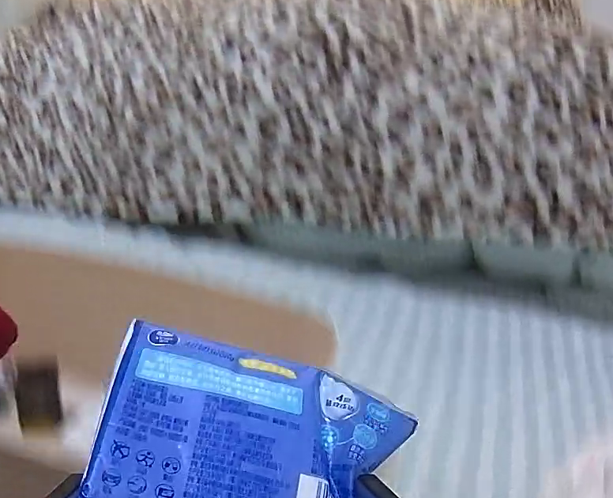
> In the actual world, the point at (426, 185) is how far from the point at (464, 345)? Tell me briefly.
approx 19.4 cm
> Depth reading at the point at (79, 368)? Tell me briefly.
Somewhere near 42.3 cm.
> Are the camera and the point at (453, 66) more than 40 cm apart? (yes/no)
Yes.
